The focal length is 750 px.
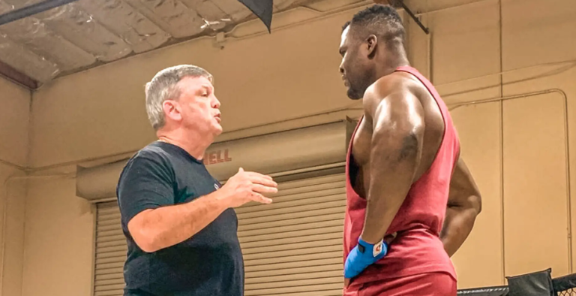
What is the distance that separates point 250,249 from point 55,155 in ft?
6.66

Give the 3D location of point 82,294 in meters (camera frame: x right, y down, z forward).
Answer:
(-1.56, 1.10, 5.64)

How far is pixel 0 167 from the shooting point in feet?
19.5

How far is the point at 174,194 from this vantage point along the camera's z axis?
2086 millimetres

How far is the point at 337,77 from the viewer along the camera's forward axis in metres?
4.94

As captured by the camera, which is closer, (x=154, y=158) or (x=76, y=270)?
(x=154, y=158)

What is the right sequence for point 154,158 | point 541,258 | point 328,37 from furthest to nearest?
1. point 328,37
2. point 541,258
3. point 154,158

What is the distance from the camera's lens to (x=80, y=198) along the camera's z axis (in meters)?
5.80

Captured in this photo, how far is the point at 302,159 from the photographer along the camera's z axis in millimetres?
4738

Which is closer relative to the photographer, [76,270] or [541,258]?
[541,258]

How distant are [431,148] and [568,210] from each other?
244 cm

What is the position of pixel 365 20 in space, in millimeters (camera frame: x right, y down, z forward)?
(223, -365, 2143)

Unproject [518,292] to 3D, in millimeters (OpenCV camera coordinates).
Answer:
(999, 625, 3229)

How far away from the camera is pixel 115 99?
19.2 feet

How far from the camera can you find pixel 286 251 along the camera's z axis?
492cm

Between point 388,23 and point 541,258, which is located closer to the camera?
point 388,23

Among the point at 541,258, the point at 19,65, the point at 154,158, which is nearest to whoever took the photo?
the point at 154,158

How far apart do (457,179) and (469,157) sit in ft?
7.13

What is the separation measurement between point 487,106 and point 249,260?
1872 millimetres

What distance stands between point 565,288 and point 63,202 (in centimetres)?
407

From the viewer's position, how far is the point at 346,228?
2.01 meters

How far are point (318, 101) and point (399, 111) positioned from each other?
10.5ft

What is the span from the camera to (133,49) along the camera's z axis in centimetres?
582
